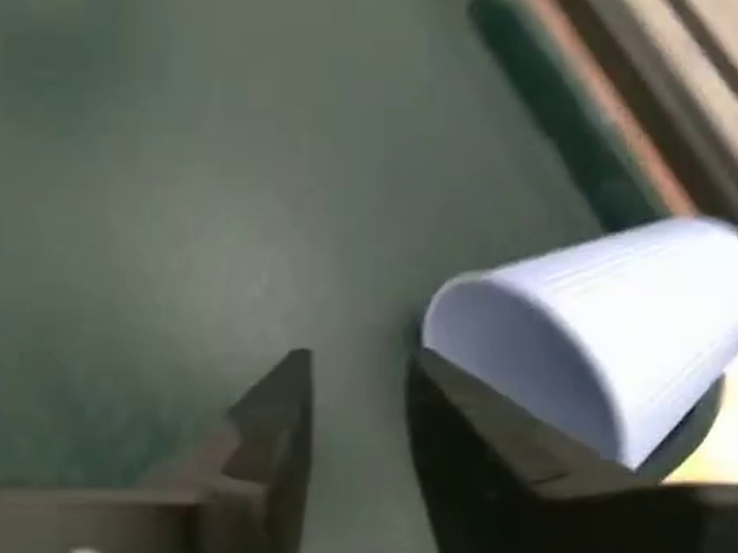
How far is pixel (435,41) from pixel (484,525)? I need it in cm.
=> Approx. 25.5 centimeters
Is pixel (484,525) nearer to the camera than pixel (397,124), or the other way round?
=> Pixel (484,525)
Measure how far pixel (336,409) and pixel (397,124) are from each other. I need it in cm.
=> Approx. 13.3 centimeters
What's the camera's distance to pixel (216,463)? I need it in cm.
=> Approx. 6.1 centimeters
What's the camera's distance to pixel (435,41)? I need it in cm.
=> Approx. 27.8 centimeters
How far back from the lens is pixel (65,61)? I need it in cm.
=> Approx. 21.8 centimeters
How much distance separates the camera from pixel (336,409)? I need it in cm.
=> Approx. 21.4 centimeters
